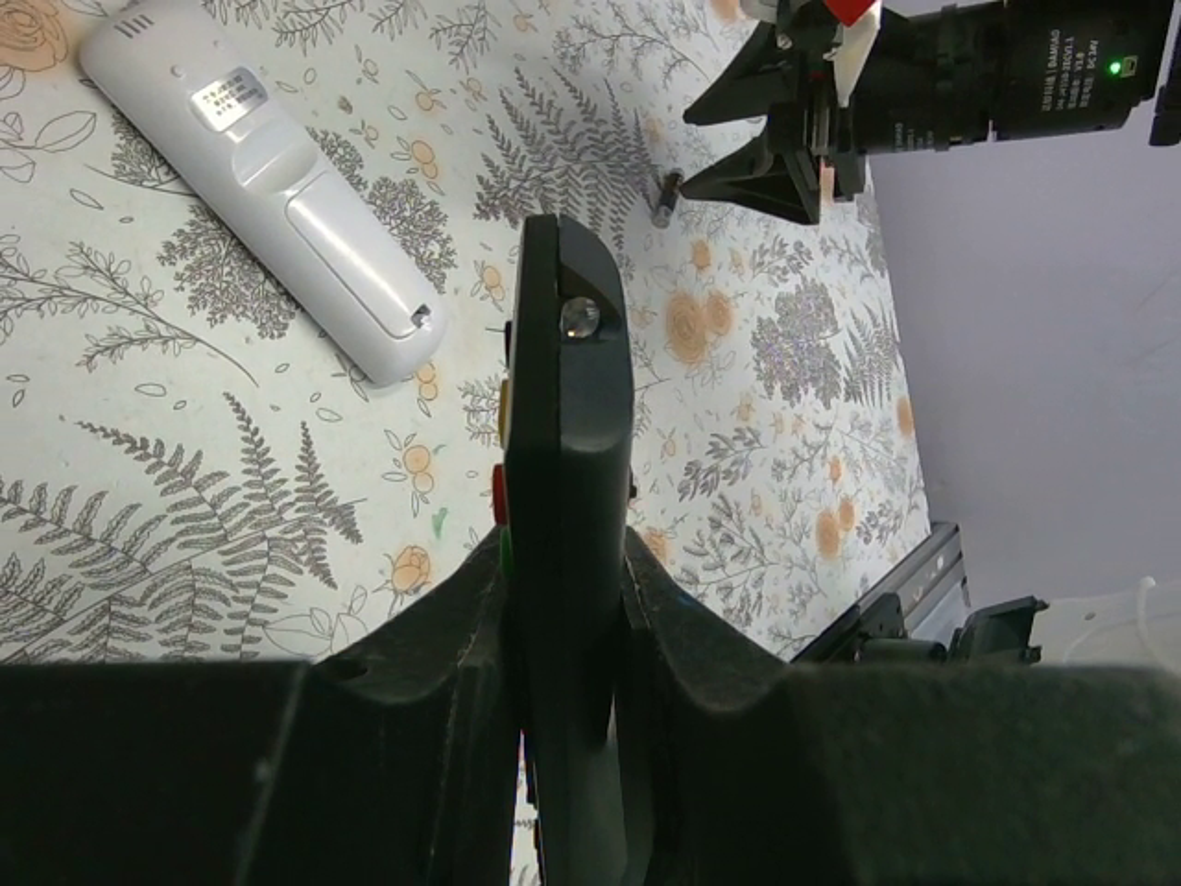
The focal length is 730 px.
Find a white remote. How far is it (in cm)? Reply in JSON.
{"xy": [161, 59], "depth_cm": 21.6}
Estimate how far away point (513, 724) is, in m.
0.092
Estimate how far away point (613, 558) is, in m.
0.084
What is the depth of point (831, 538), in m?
0.562
